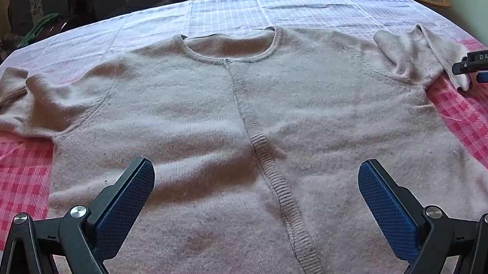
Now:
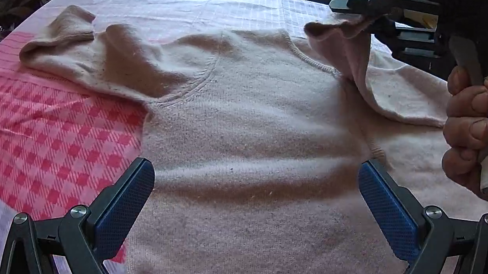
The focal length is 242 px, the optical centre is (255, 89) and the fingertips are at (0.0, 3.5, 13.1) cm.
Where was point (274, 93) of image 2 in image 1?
[157, 101]
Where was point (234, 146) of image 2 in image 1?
[113, 160]
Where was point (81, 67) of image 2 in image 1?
[17, 119]
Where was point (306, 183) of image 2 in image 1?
[169, 186]
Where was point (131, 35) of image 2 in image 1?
[40, 83]
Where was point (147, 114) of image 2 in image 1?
[54, 147]
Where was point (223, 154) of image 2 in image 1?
[105, 169]
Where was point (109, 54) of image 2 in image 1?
[35, 102]
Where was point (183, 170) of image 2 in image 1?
[75, 188]
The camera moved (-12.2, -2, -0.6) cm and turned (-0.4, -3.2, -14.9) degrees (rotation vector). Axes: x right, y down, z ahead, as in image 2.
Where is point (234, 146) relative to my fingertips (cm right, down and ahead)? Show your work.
Same point in image 1: (113, 160)
Lens distortion: too large to triangulate
Estimated depth ≈ 21.5 cm
Right of the camera = (x - centre x) * depth / focal length = (234 - 255) * 21.5 / 242 = -1.9 cm
Down from the camera = (y - centre y) * depth / focal length = (146 - 89) * 21.5 / 242 = 5.1 cm
From the fingertips = (right, down, depth) - fingertips = (-1.9, 5.1, 21.5) - (0.0, 3.5, 13.1) = (-1.9, 1.6, 8.4) cm
If I closed now, would that point be between the fingertips? no
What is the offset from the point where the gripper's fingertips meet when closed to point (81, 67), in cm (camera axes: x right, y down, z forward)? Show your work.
Same point in image 1: (17, 119)
Lens distortion: too large to triangulate
Estimated depth ≈ 25.7 cm
Right of the camera ≈ -22.8 cm
Down from the camera ≈ -3.0 cm
From the fingertips = (right, down, depth) - fingertips = (-22.8, -3.0, 25.7) - (0.0, 3.5, 13.1) = (-22.8, -6.5, 12.6) cm
If I closed now, would that point be between the fingertips? no
